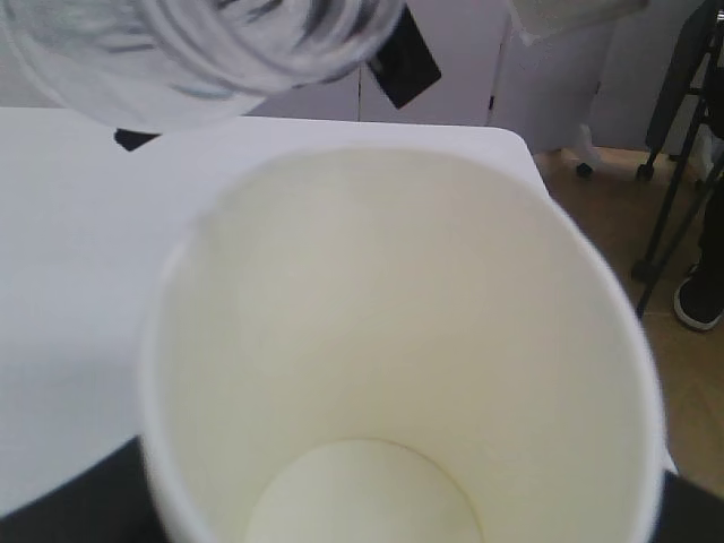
The camera is separated from point column 677, row 440 by 1148 millimeters.
The front-to-back separation from point column 126, row 387 back to point column 91, row 206 is 129 millimeters.
Point column 74, row 362 sits 314 millimeters from the camera.
Taking depth into account, point column 584, row 118 and point column 444, row 117 are 498 millimeters apart.
Looking through the camera, point column 721, row 362 is about 1322 millimeters away.
From the viewpoint of this photo, point column 444, row 117 is 1680 millimeters away.
Measured in 3D, the distance from point column 91, row 206 to point column 74, row 362 is 159 millimeters.
From the viewpoint of this photo, point column 584, row 118 is 1823 millimeters away.
